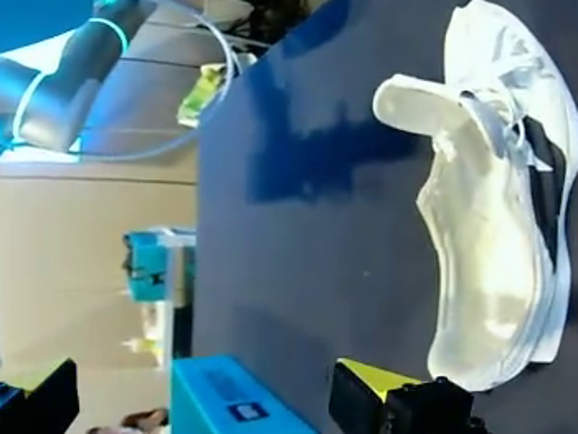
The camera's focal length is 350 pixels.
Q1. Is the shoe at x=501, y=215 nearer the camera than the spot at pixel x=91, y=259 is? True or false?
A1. True.

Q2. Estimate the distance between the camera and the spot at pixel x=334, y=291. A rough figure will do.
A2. ~46 centimeters.

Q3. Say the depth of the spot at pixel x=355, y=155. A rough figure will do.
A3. ~44 centimeters.

